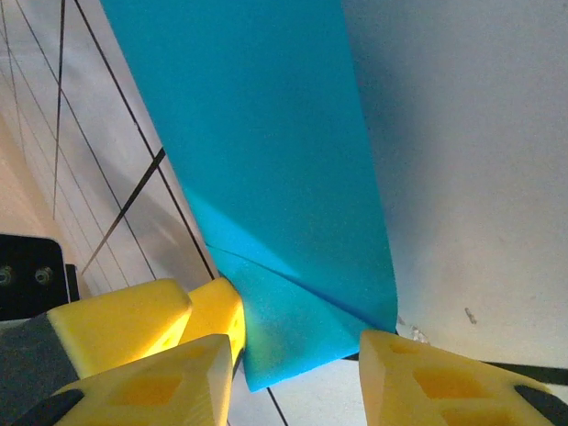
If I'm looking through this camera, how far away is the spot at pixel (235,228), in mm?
128
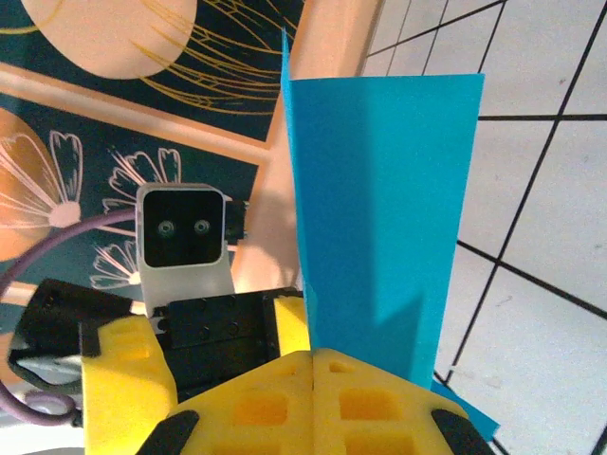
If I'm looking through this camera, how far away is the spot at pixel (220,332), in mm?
196
